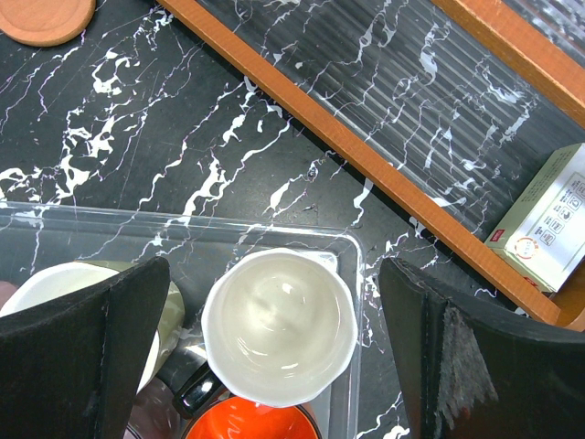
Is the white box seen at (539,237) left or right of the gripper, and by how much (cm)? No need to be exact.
Right: 20 cm

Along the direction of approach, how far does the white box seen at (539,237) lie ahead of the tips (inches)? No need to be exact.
About 3 in

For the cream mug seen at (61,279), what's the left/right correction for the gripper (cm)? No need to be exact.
Left: 11 cm

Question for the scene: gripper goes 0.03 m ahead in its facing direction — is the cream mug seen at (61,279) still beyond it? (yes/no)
No

